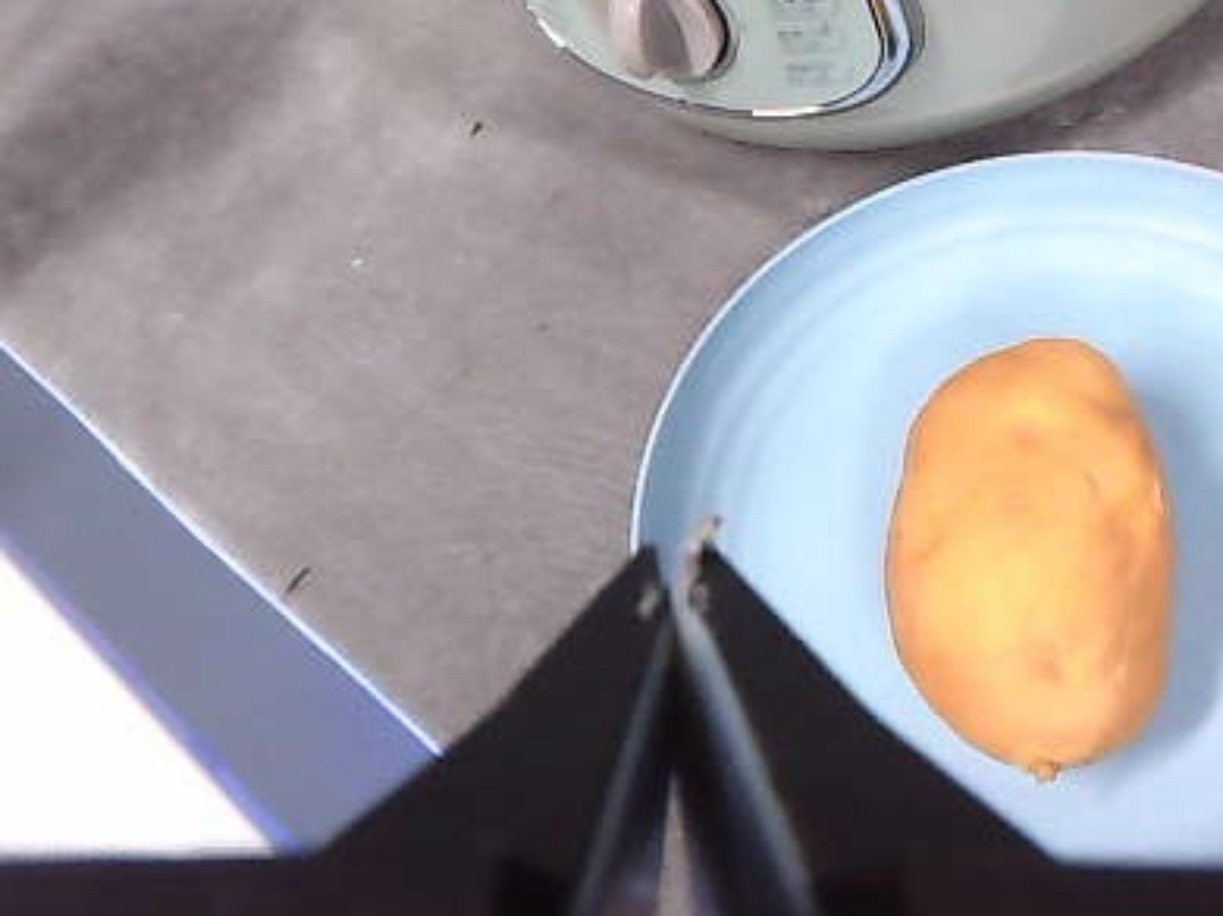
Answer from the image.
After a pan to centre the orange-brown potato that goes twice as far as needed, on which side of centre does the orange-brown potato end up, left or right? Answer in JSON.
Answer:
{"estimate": "left"}
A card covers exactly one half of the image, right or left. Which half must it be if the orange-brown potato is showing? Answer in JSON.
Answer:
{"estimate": "left"}
